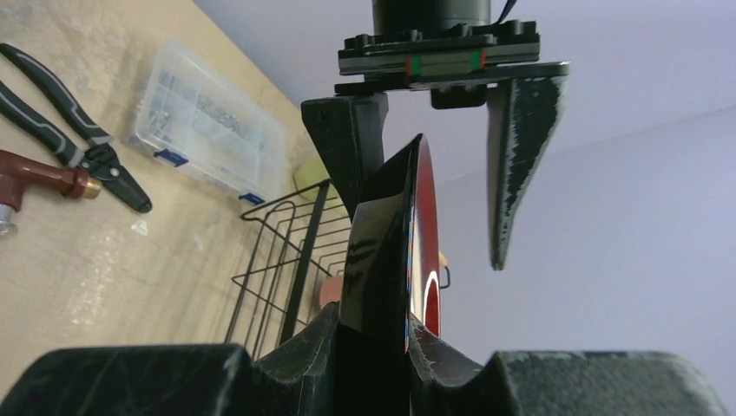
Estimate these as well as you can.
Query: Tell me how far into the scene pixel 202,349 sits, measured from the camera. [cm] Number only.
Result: 3.3
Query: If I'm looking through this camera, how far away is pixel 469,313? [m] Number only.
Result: 0.733
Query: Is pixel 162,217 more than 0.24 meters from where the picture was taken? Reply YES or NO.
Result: YES
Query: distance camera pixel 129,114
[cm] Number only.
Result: 40.3
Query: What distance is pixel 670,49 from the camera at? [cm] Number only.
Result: 59.4
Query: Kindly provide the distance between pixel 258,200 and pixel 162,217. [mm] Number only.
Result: 121
